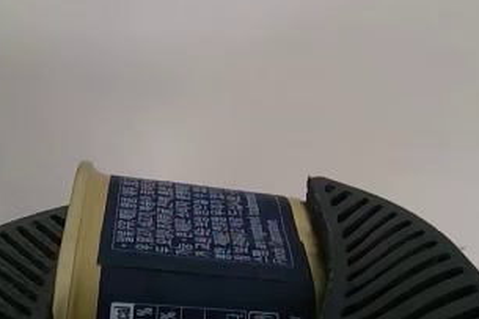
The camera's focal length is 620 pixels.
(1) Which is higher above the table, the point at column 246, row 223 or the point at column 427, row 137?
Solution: the point at column 246, row 223
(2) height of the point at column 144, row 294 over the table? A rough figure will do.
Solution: 17 centimetres
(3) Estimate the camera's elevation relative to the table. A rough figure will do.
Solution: 27 centimetres
